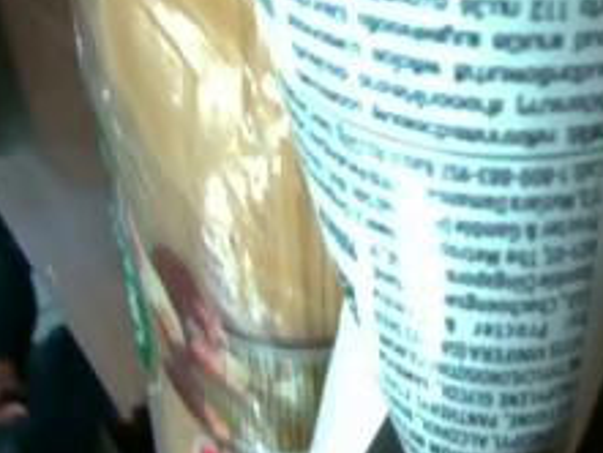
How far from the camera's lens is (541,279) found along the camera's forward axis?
2.32 inches

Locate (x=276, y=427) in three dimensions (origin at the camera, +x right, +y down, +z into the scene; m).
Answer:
(-0.003, 0.035, 0.168)

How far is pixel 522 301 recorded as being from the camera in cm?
6.0

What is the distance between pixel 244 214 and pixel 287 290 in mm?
15

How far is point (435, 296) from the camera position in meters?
0.062

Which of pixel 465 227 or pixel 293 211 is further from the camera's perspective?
pixel 293 211

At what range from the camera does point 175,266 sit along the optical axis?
0.160 metres

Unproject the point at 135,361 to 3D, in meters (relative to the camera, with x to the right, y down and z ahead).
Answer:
(-0.063, 0.053, 0.385)

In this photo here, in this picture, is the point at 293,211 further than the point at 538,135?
Yes

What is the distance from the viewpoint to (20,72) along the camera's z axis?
38.0 centimetres

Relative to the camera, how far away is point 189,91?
13.2 centimetres

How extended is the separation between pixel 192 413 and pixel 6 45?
24.8cm

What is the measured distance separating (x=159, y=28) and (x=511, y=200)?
0.086m

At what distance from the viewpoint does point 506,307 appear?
6.1 cm

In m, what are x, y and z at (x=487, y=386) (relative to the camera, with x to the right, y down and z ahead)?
(0.014, 0.012, 0.065)

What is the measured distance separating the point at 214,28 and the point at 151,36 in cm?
1.3

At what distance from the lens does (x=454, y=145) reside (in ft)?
0.178

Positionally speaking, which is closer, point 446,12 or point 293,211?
point 446,12

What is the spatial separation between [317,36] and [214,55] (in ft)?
0.236

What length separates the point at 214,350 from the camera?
16.5 cm

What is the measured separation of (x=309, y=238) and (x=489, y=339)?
0.247 feet
